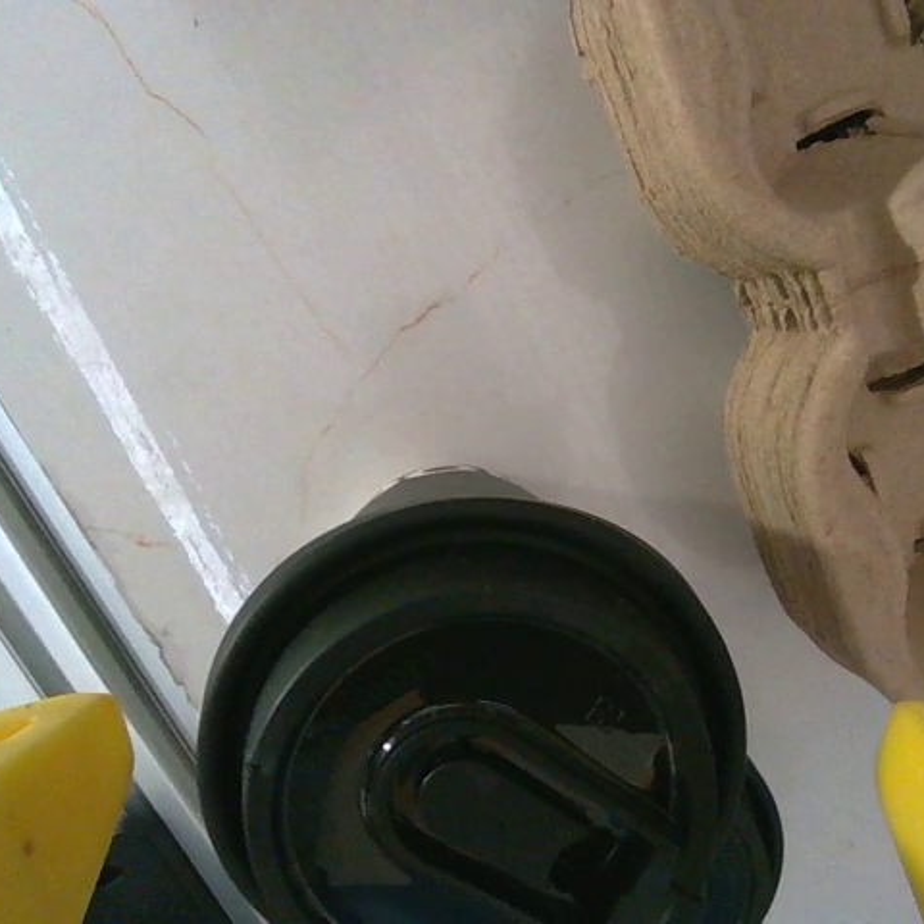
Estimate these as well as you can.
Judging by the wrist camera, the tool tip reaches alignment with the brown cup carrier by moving up.
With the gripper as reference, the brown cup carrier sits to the right.
